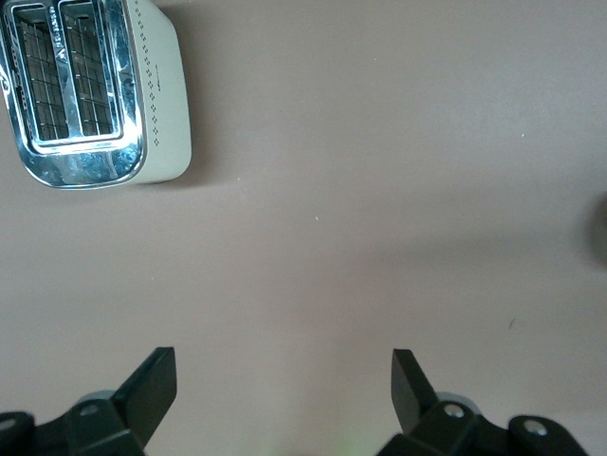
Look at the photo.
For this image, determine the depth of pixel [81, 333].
63.9 cm
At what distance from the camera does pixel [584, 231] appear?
58.0 cm
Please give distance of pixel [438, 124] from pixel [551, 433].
53.4 cm
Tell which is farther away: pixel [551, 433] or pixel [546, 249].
pixel [546, 249]
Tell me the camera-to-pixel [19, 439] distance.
9.5 cm
